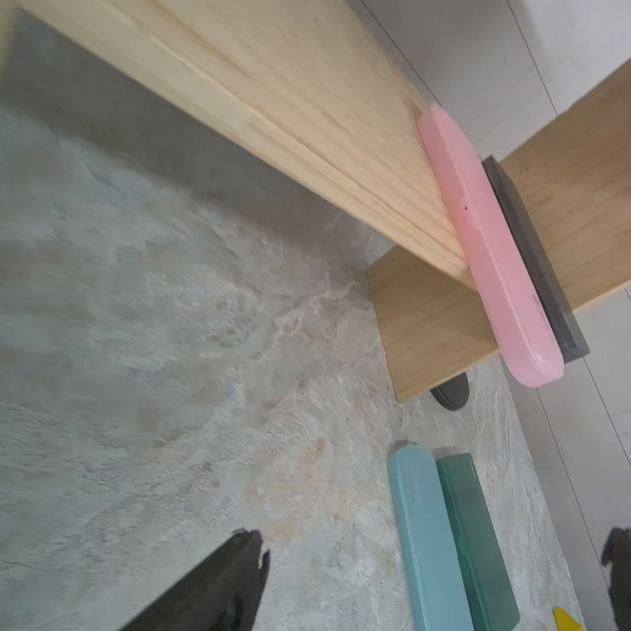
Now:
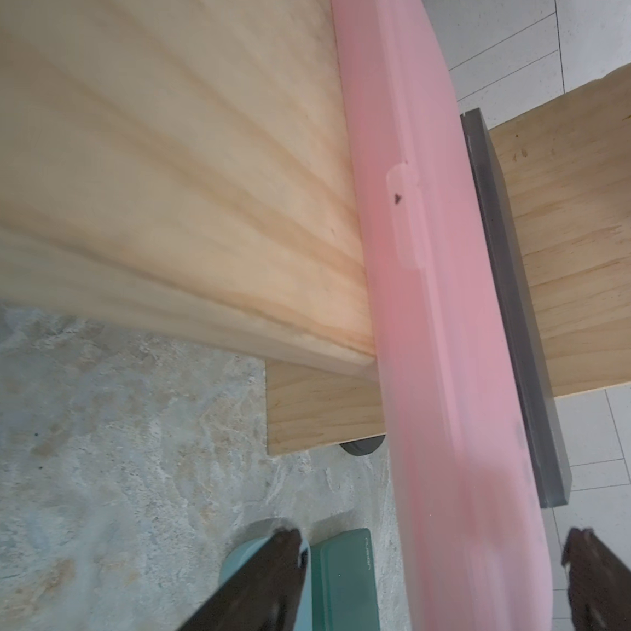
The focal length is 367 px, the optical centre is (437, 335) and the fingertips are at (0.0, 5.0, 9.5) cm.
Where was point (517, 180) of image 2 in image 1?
[526, 186]
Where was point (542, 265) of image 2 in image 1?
[551, 233]
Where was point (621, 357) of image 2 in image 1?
[609, 274]
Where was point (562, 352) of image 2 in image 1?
[573, 281]
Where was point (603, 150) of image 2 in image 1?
[575, 154]
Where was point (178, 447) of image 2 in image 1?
[352, 391]
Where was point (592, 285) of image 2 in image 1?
[583, 237]
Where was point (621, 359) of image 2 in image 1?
[609, 275]
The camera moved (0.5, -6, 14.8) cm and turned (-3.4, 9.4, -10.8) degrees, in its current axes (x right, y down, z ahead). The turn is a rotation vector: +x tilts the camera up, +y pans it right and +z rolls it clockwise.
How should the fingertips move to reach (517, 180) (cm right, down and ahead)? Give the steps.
Match in image 1: (526, 186)
Lens distortion: small, but non-square pixels can throw off triangulation
Estimated depth ≈ 25.5 cm
Right of the camera ≈ 5.6 cm
Down from the camera ≈ -10.1 cm
Offset = (right, down, depth) - fingertips = (5.6, -10.1, 25.5) - (0.0, 5.0, 9.5) = (5.6, -15.1, 16.0) cm
Would the fingertips close on that exact spot? no
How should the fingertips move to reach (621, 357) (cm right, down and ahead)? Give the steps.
Match in image 1: (609, 274)
Lens distortion: small, but non-square pixels can throw off triangulation
Estimated depth ≈ 21.2 cm
Right of the camera = (x - centre x) × depth / focal length = (621 - 437) × 21.2 / 367 = 10.6 cm
Down from the camera = (y - centre y) × depth / focal length = (357 - 335) × 21.2 / 367 = 1.3 cm
Offset = (right, down, depth) - fingertips = (10.6, 1.3, 21.2) - (0.0, 5.0, 9.5) = (10.6, -3.7, 11.7) cm
Would the fingertips close on that exact spot? no
